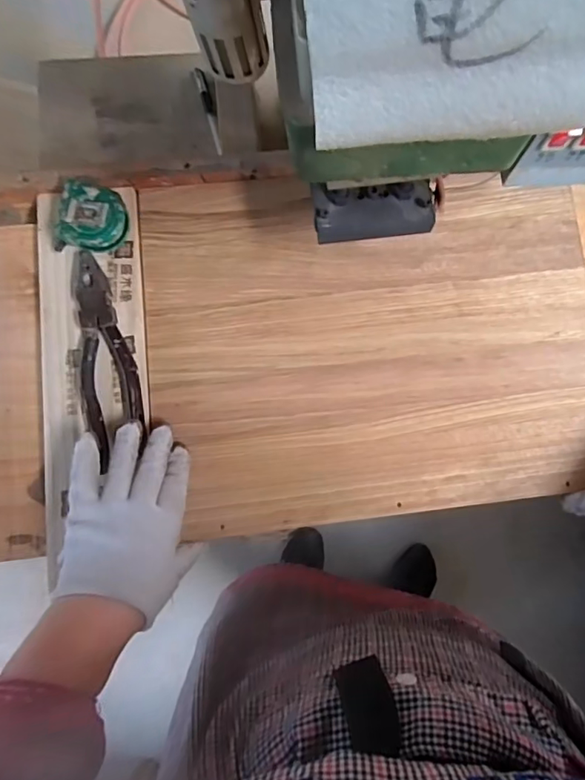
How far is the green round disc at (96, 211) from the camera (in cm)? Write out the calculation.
Edges: (53, 224), (129, 224)
True size ≈ 7.0 cm
Size in the image = 129 - 53 = 76 px
Focal length ≈ 500 px
Depth = focal length · true size / size in the image = 500 · 7.0 / 76 = 46.1 cm
